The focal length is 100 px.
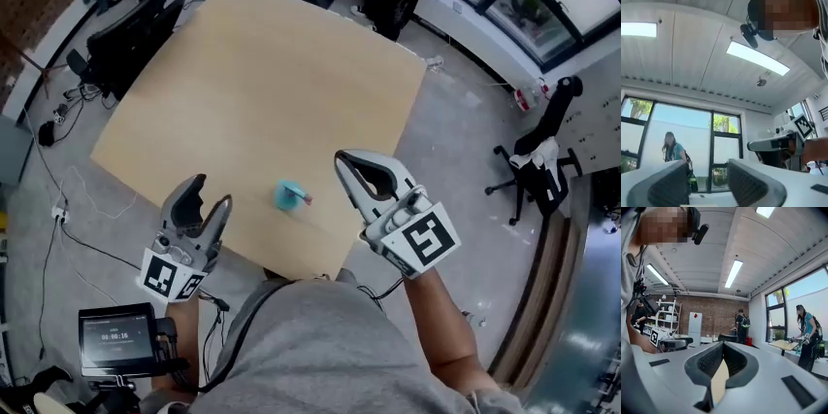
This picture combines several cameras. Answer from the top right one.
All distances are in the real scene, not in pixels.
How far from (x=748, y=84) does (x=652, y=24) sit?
2257mm

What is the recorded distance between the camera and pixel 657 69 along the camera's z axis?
6.182 ft

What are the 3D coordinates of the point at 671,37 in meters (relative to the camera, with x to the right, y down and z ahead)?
(-0.832, -1.127, 1.386)

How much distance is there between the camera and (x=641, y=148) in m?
1.67

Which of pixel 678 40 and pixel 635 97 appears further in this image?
pixel 635 97

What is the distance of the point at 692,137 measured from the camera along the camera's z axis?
7.857 ft

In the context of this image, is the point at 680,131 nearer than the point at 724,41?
No

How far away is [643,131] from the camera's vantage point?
1.85 meters

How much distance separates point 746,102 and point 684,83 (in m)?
1.94

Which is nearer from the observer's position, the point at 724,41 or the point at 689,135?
the point at 724,41

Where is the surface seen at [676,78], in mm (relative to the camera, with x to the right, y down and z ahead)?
(-1125, -617, 2186)

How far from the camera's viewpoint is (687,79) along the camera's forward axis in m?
2.24

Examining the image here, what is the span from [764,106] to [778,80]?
4.301ft

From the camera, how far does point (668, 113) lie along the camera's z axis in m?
2.41

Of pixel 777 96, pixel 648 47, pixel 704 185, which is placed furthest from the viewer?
pixel 777 96

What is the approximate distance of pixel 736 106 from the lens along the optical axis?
3034 millimetres

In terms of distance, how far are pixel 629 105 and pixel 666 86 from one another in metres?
1.19

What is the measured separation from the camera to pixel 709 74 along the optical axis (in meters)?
2.19

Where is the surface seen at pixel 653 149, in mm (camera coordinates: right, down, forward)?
(-1631, 1084, 1831)

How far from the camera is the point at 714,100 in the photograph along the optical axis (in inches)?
107.68

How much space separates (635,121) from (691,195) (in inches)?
87.60

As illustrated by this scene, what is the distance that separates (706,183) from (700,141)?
1.07 metres

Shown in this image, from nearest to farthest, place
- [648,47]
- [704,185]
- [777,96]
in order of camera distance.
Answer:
[648,47], [704,185], [777,96]
